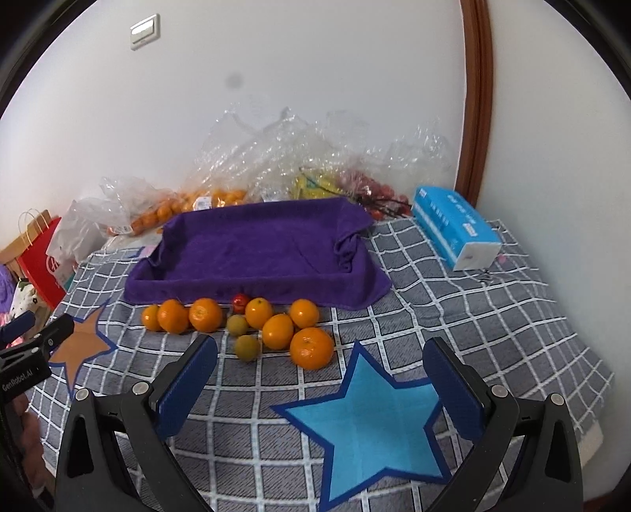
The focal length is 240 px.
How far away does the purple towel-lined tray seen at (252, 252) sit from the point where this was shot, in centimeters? 37.1
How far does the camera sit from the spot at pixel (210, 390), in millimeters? 205
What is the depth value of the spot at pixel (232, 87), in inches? 15.7
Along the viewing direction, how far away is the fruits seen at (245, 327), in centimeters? 25.6
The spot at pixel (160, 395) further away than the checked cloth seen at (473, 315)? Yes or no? no
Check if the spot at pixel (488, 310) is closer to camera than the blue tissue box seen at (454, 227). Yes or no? yes
